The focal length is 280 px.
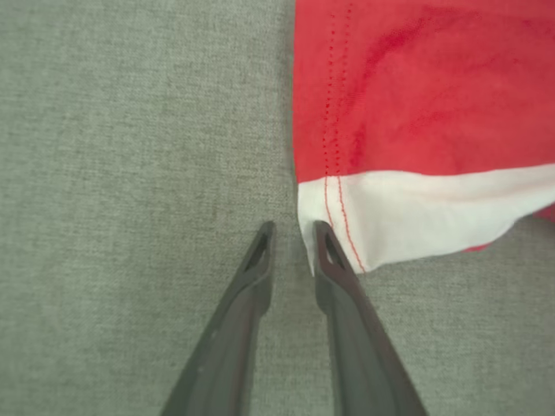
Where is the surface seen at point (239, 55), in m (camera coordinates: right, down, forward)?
(-0.014, -0.057, 0.104)

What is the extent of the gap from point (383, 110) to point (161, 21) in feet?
0.294

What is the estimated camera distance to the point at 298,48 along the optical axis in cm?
9.8

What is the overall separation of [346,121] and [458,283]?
0.072 m

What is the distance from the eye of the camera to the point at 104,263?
0.092 meters

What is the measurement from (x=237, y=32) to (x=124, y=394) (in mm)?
131

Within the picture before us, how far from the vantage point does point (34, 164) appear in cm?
9.4

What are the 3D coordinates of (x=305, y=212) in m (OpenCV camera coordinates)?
(0.010, 0.001, 0.096)

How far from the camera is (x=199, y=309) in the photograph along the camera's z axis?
9.3 cm

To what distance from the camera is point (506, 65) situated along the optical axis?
0.103 m

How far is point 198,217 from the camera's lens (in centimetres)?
9.5

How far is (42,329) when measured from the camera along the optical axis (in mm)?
90

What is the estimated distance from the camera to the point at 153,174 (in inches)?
3.76

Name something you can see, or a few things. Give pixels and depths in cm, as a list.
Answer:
- garment [441, 115]: 10.0 cm

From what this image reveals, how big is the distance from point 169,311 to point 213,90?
7.7 cm
